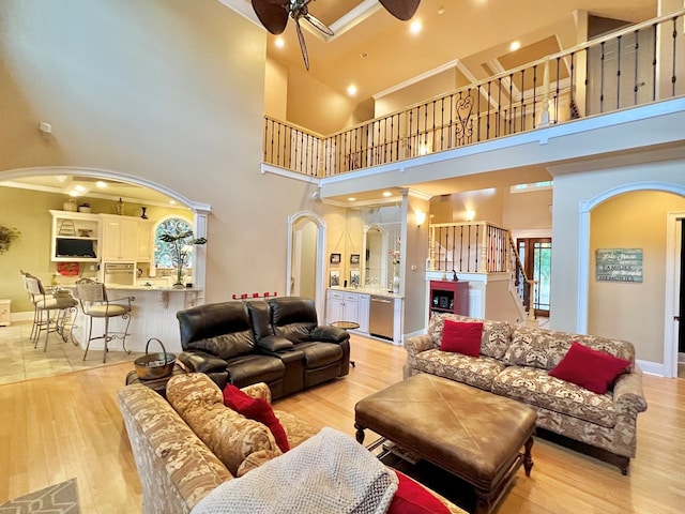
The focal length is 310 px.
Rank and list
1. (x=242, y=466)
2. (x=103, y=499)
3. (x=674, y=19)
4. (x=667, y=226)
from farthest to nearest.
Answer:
(x=667, y=226)
(x=674, y=19)
(x=103, y=499)
(x=242, y=466)

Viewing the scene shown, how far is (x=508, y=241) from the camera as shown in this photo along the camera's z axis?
22.9 feet

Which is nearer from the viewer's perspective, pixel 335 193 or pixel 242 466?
pixel 242 466

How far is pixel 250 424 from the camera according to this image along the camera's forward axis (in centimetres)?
140

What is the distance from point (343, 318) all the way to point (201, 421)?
5.34 m

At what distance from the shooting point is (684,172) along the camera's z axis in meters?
3.40

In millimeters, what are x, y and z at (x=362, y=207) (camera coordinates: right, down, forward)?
(478, -1200, 7469)

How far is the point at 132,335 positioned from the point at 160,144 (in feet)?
9.94

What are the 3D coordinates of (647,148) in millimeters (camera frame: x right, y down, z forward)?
(3332, -1189, 3389)

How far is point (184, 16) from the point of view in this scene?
5.00 m

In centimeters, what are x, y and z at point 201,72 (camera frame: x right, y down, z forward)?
(-237, -310, 521)

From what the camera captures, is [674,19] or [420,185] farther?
[420,185]

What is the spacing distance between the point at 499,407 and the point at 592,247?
409cm

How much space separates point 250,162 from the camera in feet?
19.2

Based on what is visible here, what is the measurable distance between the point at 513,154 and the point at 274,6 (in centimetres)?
339

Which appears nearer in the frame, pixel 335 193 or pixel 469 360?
pixel 469 360

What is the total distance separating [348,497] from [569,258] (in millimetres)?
4497

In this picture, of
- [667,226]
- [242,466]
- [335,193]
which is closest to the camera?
[242,466]

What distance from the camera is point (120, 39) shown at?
4.41m

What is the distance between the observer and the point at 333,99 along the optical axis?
8.59 meters

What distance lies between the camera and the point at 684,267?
4949mm

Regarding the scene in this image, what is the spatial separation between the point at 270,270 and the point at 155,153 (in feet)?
8.91

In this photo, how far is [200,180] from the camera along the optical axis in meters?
5.19
